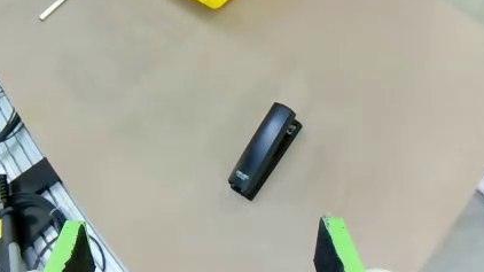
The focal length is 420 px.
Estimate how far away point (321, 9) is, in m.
0.618
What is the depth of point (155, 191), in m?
0.543
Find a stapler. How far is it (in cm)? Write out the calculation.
Position in the image: (265, 148)
Opposite edges: (236, 192), (291, 109)
Span in pixels = √((291 − 236)² + (192 − 109)²) = 100 px
True span ≈ 11.9 cm
Distance = focal length × true span / span in pixels = 420 × 11.9 / 100 = 50.0 cm
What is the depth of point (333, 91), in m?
0.543
